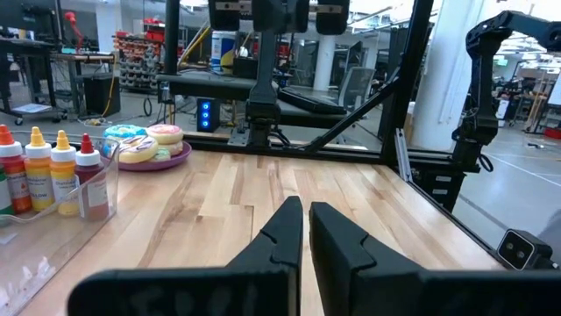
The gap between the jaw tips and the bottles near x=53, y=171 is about 421 mm.
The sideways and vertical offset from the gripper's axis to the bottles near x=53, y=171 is 323 mm left and 89 mm down.
